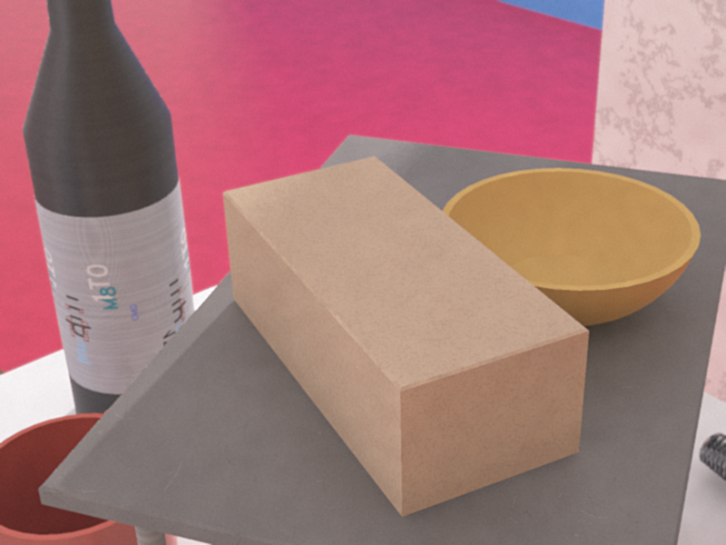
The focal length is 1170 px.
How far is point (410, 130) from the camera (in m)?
3.363
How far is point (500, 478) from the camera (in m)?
0.361
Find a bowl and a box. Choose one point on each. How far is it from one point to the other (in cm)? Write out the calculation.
Bowl: at (582, 236), depth ≈ 47.7 cm
Box: at (406, 331), depth ≈ 35.1 cm
Gap in the image plane ≈ 8.3 cm
Depth gap = 47.7 - 35.1 = 12.6 cm
Total distance = √(gap in the image plane² + depth gap²) = √(8.3² + 12.6²) = 15.1 cm
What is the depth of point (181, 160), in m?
3.231
